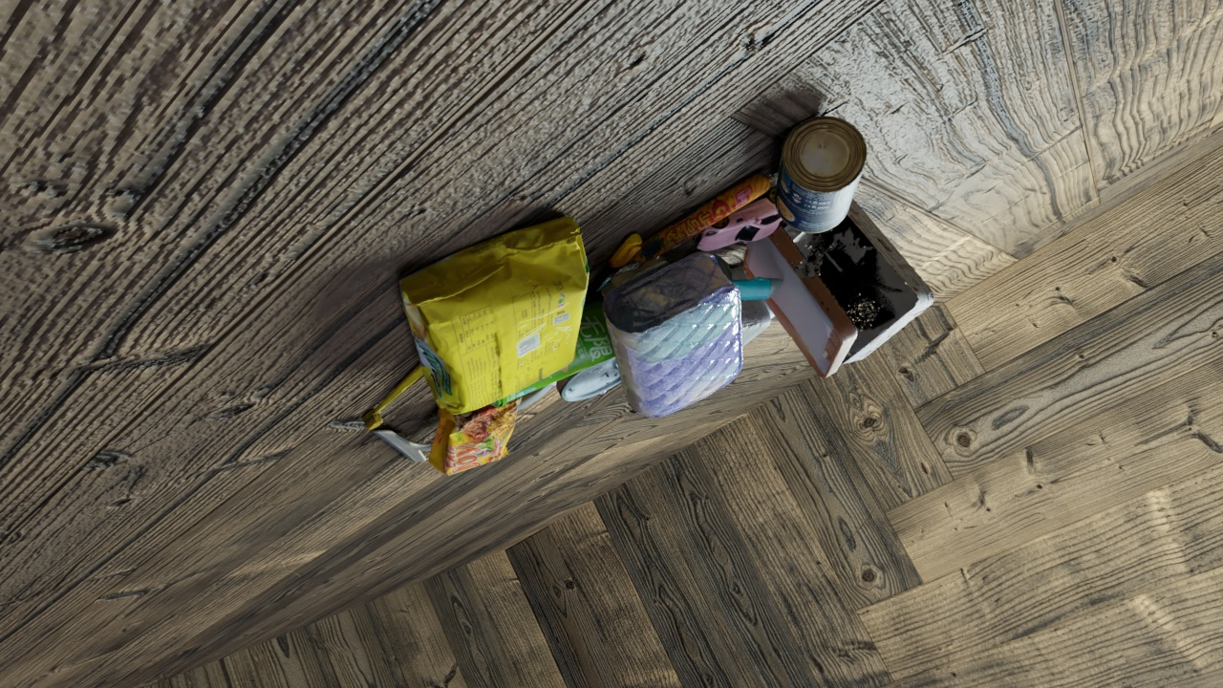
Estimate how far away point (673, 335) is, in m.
0.883
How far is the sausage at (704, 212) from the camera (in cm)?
86.6
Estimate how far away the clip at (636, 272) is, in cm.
90.2
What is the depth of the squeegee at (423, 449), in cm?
118.2
